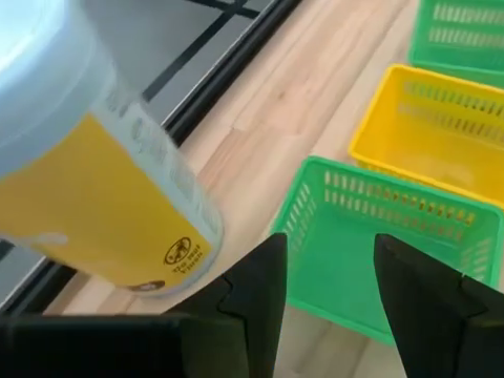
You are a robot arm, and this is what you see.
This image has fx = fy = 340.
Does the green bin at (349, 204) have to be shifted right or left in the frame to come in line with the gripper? left
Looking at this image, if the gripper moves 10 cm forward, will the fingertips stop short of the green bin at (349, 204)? yes
